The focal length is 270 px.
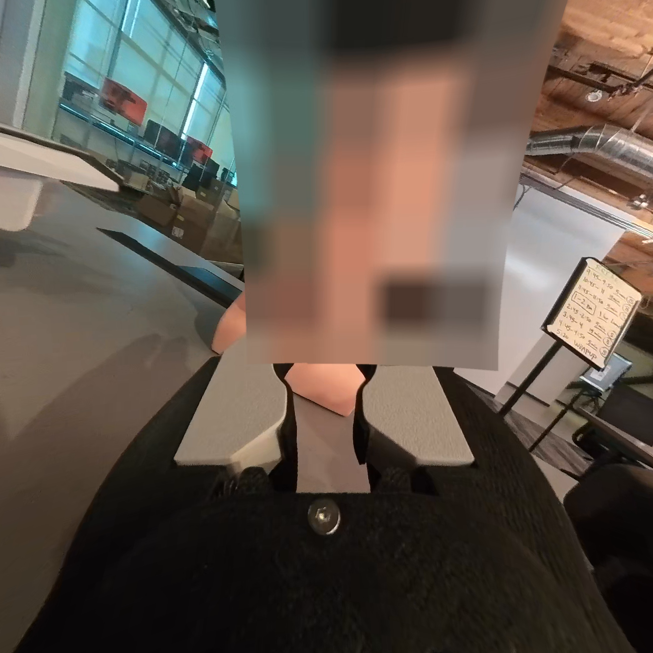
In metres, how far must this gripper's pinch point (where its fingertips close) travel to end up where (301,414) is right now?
0.158

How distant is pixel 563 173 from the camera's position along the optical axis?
3.323 metres

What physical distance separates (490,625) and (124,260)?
0.502 metres

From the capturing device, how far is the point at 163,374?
0.229 meters

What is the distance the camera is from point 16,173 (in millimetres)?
172

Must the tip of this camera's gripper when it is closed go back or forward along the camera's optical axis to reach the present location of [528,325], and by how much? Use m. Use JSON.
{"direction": "forward", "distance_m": 3.934}

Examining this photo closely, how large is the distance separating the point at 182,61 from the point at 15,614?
735.3cm

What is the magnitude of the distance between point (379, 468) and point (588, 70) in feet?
14.073

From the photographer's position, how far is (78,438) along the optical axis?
0.152m

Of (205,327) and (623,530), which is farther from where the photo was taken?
(205,327)

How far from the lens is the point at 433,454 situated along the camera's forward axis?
0.064 metres

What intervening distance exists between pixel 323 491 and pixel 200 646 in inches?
7.15

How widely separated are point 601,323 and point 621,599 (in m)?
1.097

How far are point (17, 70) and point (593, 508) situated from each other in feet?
18.842

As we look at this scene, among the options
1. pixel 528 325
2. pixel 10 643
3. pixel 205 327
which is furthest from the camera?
pixel 528 325

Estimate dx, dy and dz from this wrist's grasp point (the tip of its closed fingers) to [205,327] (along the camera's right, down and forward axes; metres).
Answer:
(-0.150, 0.014, 0.186)

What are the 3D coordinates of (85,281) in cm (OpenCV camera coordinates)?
(-26.3, -4.9, 30.0)

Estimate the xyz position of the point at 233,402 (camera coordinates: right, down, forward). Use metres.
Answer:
(-0.027, 0.022, 0.078)

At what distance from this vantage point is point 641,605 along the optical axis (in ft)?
0.464

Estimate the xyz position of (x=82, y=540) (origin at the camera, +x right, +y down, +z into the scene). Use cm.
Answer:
(-4.5, 4.0, 5.1)

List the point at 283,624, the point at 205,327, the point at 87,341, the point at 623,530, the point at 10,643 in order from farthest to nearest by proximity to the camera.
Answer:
the point at 205,327, the point at 87,341, the point at 623,530, the point at 10,643, the point at 283,624

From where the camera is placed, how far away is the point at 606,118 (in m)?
2.989

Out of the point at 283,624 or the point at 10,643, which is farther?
the point at 10,643

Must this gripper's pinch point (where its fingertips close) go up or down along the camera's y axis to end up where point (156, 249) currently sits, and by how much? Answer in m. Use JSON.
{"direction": "up", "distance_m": 0.132}

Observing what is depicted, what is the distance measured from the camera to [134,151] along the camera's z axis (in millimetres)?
4601

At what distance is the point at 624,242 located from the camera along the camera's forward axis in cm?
482.3

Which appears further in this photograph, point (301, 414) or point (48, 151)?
point (301, 414)
